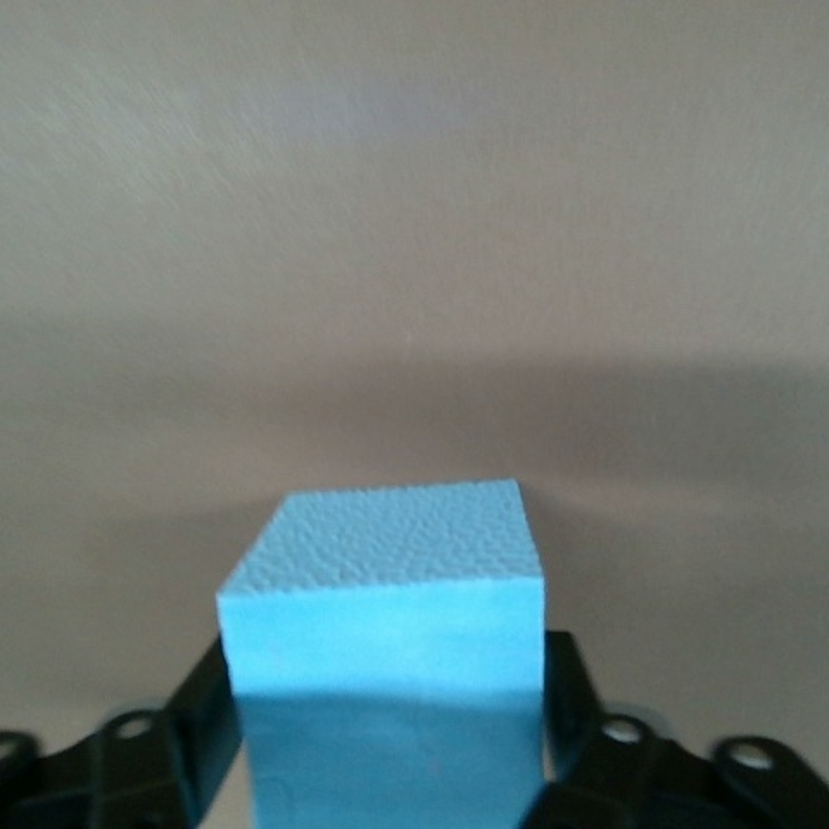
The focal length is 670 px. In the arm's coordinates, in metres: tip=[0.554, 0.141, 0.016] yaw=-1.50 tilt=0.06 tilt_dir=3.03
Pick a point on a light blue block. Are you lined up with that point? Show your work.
Light blue block: at (382, 612)
Where the gripper would land: (402, 660)
Gap right in the image: about 0.000 m
Gap up in the image: about 0.032 m
Image right, in the arm's axes = (cos(yaw), sin(yaw)) = (cos(-1.50), sin(-1.50)) = (0.071, -0.997)
Image up, in the arm's axes = (-sin(yaw), cos(yaw)) = (0.997, 0.071)
Move = gap right * image right + gap up * image up = 0.000 * (0.071, -0.997) + 0.032 * (0.997, 0.071) = (0.032, 0.002) m
New position = tip + move = (0.554, 0.141) + (0.032, 0.002) = (0.586, 0.143) m
Distance to move = sqrt(0.032^2 + 0.002^2) = 0.032 m
Lined up (within 0.02 m)? 0.032 >= 0.02, so no
